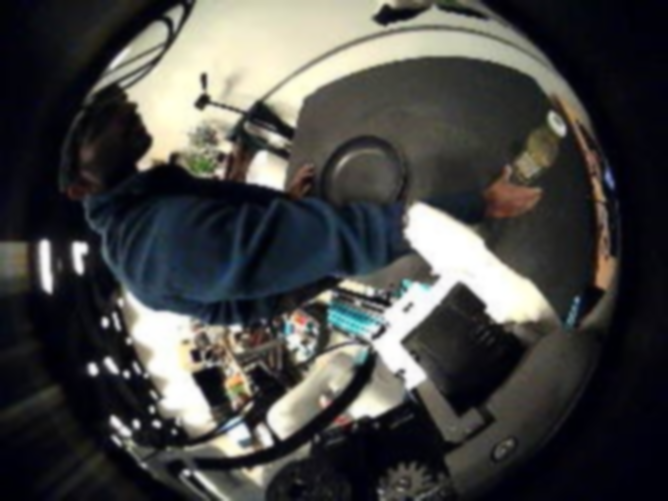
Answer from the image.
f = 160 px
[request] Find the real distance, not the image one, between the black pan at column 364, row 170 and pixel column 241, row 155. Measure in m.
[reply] Around 1.166 metres.
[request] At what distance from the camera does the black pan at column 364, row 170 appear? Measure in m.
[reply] Around 0.469 metres.
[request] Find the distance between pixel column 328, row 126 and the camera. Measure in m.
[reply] Around 0.564 metres.
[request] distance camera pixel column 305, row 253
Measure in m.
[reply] Around 0.195 metres.
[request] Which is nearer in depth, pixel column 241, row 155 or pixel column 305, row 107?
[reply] Pixel column 305, row 107.
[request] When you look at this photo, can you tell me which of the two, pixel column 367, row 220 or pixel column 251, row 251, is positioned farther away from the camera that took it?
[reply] Pixel column 367, row 220.
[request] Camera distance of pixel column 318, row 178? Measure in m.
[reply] Around 0.584 metres.
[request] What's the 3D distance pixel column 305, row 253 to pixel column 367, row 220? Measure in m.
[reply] Around 0.098 metres.
